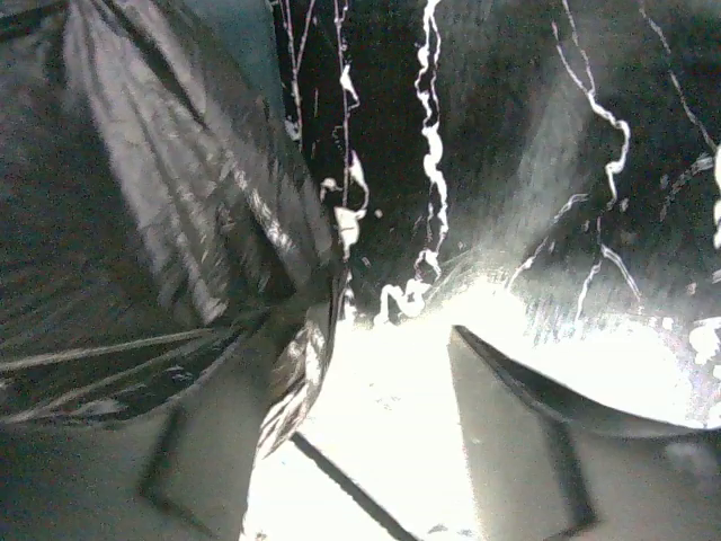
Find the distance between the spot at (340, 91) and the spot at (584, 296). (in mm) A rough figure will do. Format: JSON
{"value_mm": 110}
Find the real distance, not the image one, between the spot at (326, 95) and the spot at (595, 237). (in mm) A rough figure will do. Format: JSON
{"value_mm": 108}
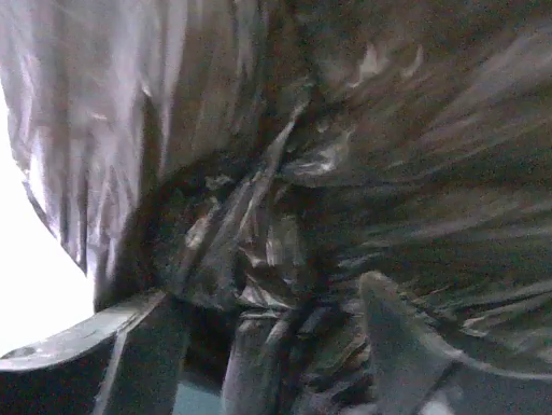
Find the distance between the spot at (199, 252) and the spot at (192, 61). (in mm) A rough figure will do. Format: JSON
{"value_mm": 47}
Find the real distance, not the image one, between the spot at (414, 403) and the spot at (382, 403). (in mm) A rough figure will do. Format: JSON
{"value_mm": 29}
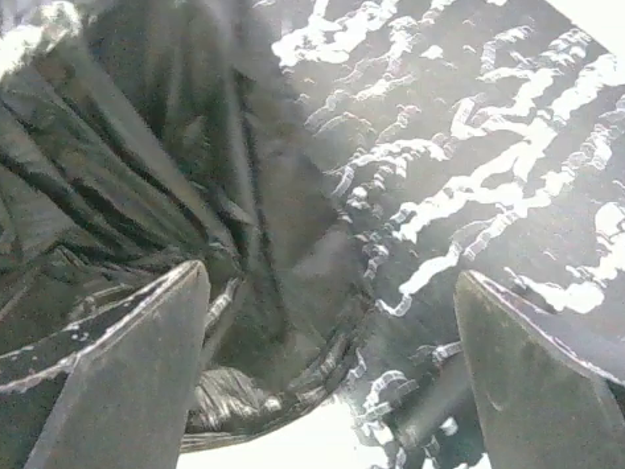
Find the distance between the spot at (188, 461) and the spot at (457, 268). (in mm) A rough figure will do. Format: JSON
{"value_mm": 271}
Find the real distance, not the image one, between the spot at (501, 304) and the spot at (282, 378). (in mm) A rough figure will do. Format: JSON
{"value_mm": 343}
